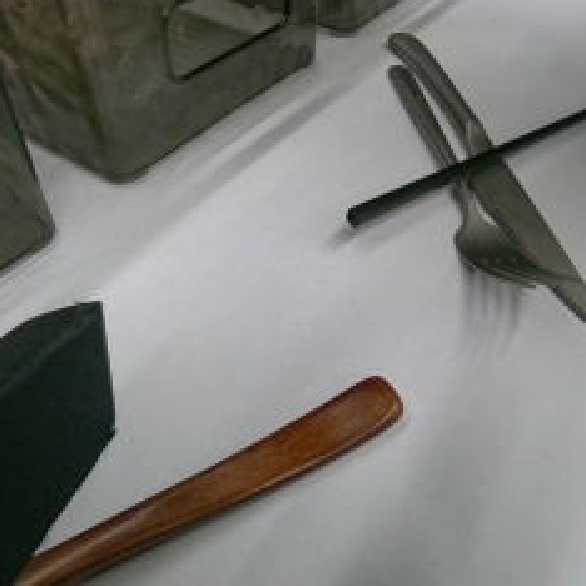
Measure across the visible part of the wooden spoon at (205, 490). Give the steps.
Actual size ≈ 1.2 cm
Opposite edges: (197, 474), (218, 513)
Size in the image = sqrt((218 - 197)^2 + (513 - 474)^2) = 44 px
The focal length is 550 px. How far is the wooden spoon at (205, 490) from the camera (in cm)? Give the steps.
Distance = focal length * actual size / size in the image = 550 * 1.2 / 44 = 15.0 cm
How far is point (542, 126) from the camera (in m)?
0.280
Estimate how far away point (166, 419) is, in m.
0.159
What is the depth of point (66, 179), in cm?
22.7
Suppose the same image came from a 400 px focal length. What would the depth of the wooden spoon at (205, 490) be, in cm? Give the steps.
Distance = focal length * actual size / size in the image = 400 * 1.2 / 44 = 10.9 cm
